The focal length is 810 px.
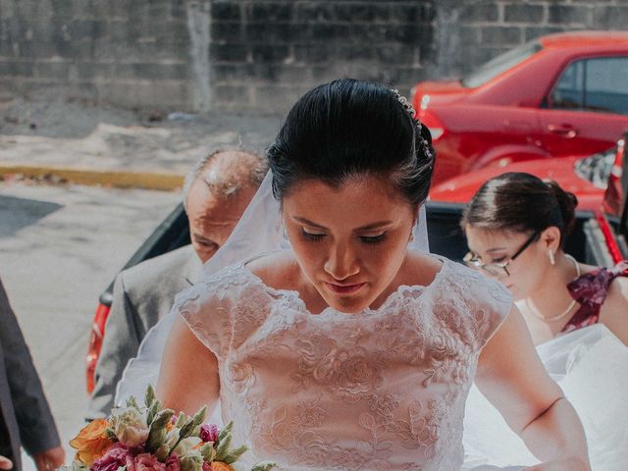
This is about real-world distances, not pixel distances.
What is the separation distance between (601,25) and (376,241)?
820 cm

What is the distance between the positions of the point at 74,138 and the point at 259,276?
7.75 m

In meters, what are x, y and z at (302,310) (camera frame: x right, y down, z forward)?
(-0.03, 0.17, 1.80)

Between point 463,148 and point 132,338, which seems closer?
point 132,338

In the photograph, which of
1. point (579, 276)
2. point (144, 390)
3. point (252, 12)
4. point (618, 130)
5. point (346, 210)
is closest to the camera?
point (346, 210)

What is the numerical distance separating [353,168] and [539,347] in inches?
59.3

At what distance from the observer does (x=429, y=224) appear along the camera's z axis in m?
3.83

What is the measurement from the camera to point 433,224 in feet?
12.6

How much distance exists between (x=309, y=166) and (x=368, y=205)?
14 cm

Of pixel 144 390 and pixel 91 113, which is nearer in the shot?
pixel 144 390

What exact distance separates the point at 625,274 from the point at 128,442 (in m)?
2.07

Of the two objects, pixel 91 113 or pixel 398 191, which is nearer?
pixel 398 191

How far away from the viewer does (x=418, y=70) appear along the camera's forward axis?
363 inches

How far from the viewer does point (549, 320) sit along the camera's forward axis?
9.55ft

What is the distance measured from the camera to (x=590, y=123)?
18.3 feet

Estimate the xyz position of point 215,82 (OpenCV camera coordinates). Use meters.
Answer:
(-1.16, -1.79, 9.49)

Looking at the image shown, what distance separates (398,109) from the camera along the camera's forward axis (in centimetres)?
161

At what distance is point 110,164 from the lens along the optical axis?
8.41 metres

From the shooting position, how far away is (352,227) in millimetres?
1554

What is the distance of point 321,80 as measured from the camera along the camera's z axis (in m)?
9.36

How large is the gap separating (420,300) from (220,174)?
1227 mm

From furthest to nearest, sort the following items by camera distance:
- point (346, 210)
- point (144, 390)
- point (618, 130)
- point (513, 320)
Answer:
point (618, 130), point (144, 390), point (513, 320), point (346, 210)

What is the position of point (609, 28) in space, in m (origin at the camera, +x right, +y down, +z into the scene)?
(3.23, -2.26, 8.85)
